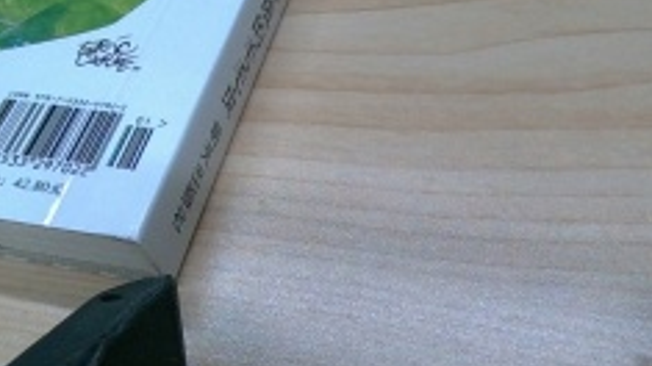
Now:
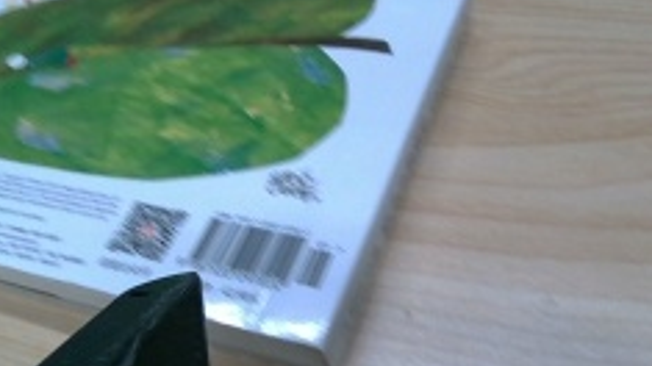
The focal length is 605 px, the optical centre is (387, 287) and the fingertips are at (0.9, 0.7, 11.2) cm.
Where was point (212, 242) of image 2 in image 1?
[3, 127]
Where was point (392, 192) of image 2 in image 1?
[234, 58]
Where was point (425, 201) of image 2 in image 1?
[285, 76]
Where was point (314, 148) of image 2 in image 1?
[137, 10]
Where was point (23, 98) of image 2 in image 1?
out of view
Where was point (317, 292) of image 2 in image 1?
[132, 174]
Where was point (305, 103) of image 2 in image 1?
out of view
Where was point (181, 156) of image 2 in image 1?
out of view
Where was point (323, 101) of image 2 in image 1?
out of view
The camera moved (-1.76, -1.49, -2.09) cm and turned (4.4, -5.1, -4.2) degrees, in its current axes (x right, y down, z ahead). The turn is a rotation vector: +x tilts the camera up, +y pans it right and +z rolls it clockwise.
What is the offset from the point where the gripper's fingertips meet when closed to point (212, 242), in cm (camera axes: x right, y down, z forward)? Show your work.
Same point in image 1: (3, 127)
Lens distortion: small
Corrected for the turn = (3, 127) rotated by (-4.4, 5.1, 4.2) degrees = (91, 159)
Disparity in x = 91 − 212 = -121 px
Pixels from centre = 91 − 387 = -296 px
Depth = (focal length × move right − pixels from centre × move ahead) / disparity = (605 × (-1.76) − (-296) × (-2.09)) / (-121) = (-1064.8 − 618.64) / (-121) = -1683.44 / (-121) = 13.9 cm
Right of the camera = (x − centre x) × depth / focal length = (212 − 387) × 13.9 / 605 = -4.0 cm
Down from the camera = (y − centre y) × depth / focal length = (242 − 287) × 13.9 / 605 = -1.0 cm
From the fingertips = (right, down, depth) − fingertips = (-4.0, -1.0, 13.9) − (0.9, 0.7, 11.2) = (-4.9, -1.7, 2.7) cm
Would the fingertips close on that exact spot? no
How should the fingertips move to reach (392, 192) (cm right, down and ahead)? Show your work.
Same point in image 1: (234, 58)
Lens distortion: small
Corrected for the turn = (234, 58) rotated by (-4.4, 5.1, 4.2) degrees = (308, 105)
Disparity in y = 105 − 192 = -87 px
Pixels from centre = 105 − 287 = -182 px
Depth = (focal length × move down − pixels from centre × move ahead) / disparity = (605 × (-1.49) − (-182) × (-2.09)) / (-87) = (-901.45 − 380.38) / (-87) = -1281.83 / (-87) = 14.7 cm
Right of the camera = (x − centre x) × depth / focal length = (392 − 387) × 14.7 / 605 = 0.1 cm
Down from the camera = (y − centre y) × depth / focal length = (192 − 287) × 14.7 / 605 = -2.3 cm
From the fingertips = (right, down, depth) − fingertips = (0.1, -2.3, 14.7) − (0.9, 0.7, 11.2) = (-0.8, -3.0, 3.5) cm
Would the fingertips close on that exact spot? no
